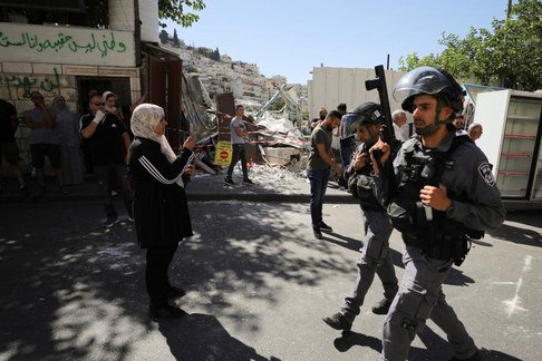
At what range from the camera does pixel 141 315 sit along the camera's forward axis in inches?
140

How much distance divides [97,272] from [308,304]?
2.45 metres

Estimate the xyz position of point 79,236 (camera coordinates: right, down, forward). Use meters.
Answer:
(-2.68, 0.81, 5.68)

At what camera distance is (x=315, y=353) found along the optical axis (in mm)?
2938

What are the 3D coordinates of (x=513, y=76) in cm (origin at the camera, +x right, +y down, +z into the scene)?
(765, -329, 1145)

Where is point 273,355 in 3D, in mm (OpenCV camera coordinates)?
(27, 1376, 2930)

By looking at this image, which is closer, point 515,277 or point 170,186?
point 170,186

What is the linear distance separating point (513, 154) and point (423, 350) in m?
6.39

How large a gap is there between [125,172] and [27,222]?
70.4 inches

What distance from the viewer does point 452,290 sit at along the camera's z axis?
3.93m

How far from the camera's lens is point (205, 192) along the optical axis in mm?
8178

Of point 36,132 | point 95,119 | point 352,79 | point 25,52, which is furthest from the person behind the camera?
point 352,79

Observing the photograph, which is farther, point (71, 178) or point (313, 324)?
point (71, 178)

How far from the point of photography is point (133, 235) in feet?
18.6

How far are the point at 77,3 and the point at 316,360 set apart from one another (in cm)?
950

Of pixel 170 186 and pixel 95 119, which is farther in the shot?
pixel 95 119

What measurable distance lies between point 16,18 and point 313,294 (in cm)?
941

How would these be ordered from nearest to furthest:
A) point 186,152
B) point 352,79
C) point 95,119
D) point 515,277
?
point 186,152 → point 515,277 → point 95,119 → point 352,79

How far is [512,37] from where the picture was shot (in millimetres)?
11929

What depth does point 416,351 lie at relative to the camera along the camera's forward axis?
9.54 ft

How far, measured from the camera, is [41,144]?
7816 millimetres

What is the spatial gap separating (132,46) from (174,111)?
1.72m

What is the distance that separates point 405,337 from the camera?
6.92ft
